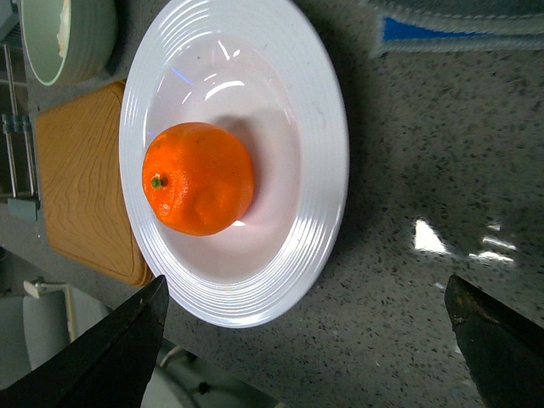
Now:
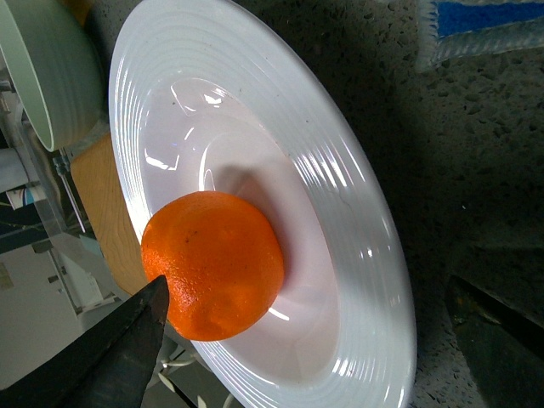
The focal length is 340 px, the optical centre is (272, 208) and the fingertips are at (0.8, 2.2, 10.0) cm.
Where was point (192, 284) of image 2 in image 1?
[194, 171]
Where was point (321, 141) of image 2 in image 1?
[314, 75]
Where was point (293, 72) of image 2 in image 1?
[307, 33]
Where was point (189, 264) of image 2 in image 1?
[196, 157]
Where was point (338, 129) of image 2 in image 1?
[327, 69]
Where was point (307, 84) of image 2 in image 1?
[313, 40]
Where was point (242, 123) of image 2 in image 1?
[248, 81]
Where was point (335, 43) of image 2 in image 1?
[325, 38]
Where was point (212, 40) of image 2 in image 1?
[255, 11]
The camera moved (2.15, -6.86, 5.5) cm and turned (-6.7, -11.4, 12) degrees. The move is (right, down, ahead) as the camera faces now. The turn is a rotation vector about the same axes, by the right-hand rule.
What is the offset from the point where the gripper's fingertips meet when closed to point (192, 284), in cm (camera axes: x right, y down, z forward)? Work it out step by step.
In image 1: (194, 171)
Lens distortion: small
With the camera's turn undone = (194, 171) rotated by (6.7, 11.4, -12) degrees = (252, 142)
Parallax in y = 142 - 284 = -142 px
Pixels from centre = 142 - 208 = -66 px
Depth = (focal length × move down - pixels from centre × move ahead) / parallax = (340 × (-6.86) - (-66) × 5.5) / (-142) = (-2332.4 - (-363)) / (-142) = -1969.4 / (-142) = 13.9 cm
Right of the camera = (x - centre x) × depth / focal length = (192 - 272) × 13.9 / 340 = -3.3 cm
Down from the camera = (y - centre y) × depth / focal length = (284 - 208) × 13.9 / 340 = 3.1 cm
From the fingertips = (right, down, depth) - fingertips = (-3.3, 3.1, 13.9) - (0.8, 2.2, 10.0) = (-4.1, 0.9, 3.9) cm
Between the fingers? no
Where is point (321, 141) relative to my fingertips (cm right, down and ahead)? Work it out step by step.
In image 1: (314, 75)
Lens distortion: small
With the camera's turn undone = (314, 75) rotated by (6.7, 11.4, -12) degrees = (353, 7)
Parallax in y = 7 - 141 = -134 px
Pixels from centre = 7 - 208 = -201 px
Depth = (focal length × move down - pixels from centre × move ahead) / parallax = (340 × (-6.86) - (-201) × 5.5) / (-134) = (-2332.4 - (-1105.5)) / (-134) = -1226.9 / (-134) = 9.2 cm
Right of the camera = (x - centre x) × depth / focal length = (321 - 272) × 9.2 / 340 = 1.3 cm
Down from the camera = (y - centre y) × depth / focal length = (141 - 208) × 9.2 / 340 = -1.8 cm
From the fingertips = (right, down, depth) - fingertips = (1.3, -1.8, 9.2) - (0.8, 2.2, 10.0) = (0.5, -4.0, -0.8) cm
Between the fingers? no
